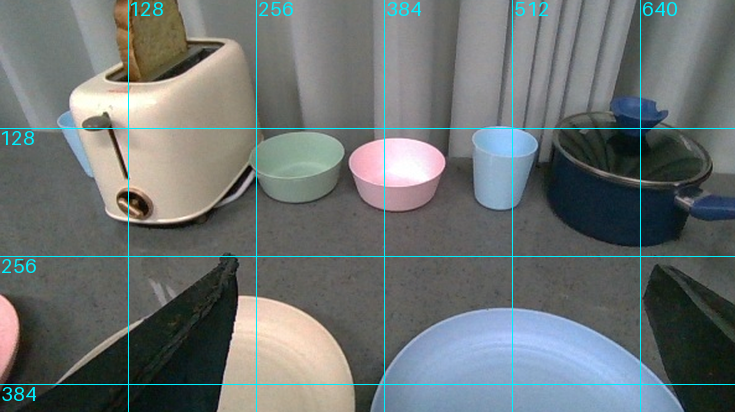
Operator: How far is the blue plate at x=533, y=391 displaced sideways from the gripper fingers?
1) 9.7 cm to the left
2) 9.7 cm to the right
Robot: 2)
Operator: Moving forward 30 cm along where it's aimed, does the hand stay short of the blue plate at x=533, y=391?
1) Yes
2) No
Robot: 2)
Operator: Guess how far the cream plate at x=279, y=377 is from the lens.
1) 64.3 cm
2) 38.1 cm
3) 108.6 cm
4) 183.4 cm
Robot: 2)
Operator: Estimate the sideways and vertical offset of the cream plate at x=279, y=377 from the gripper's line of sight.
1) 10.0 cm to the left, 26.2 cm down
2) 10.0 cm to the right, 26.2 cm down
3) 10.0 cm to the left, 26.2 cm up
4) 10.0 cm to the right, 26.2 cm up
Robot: 1)
